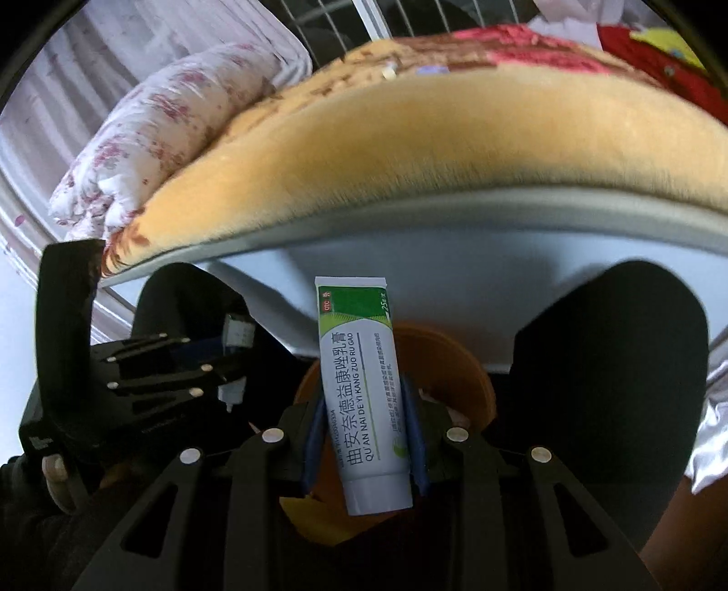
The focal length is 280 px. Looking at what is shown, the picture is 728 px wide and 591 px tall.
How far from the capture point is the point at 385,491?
3.45 inches

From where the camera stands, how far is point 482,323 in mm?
325

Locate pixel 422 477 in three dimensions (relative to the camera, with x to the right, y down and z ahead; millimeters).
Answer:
(16, 45, 68)

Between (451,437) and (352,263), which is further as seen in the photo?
(352,263)

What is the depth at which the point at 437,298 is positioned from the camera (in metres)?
0.302

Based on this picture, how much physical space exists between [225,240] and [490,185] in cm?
23.6

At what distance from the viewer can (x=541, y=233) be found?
0.176 metres

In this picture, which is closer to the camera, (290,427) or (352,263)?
(290,427)

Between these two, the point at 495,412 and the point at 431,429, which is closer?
the point at 431,429

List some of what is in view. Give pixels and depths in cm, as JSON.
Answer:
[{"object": "ointment tube", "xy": [364, 395], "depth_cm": 10.5}]

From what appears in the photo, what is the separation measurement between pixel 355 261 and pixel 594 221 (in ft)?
0.720

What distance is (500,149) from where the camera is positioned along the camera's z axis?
0.386ft

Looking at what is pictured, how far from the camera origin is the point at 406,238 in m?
0.231

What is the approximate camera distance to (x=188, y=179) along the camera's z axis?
0.248 metres

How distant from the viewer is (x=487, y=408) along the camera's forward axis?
26.1 cm

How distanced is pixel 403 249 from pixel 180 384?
8.05 inches

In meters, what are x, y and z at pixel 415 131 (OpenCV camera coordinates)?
(0.027, -0.103, 0.131)

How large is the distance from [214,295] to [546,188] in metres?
0.332
